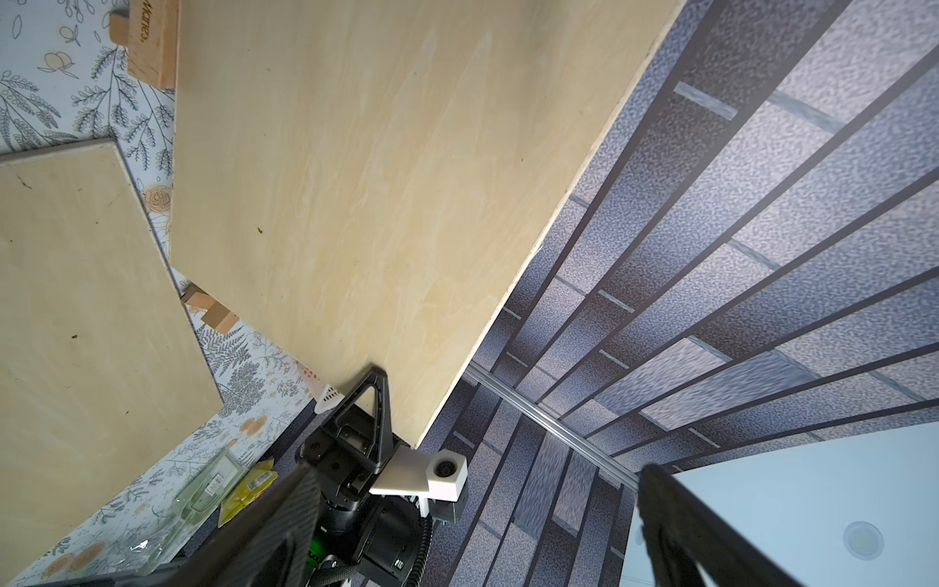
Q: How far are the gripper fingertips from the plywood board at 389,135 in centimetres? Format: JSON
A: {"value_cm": 19.3}
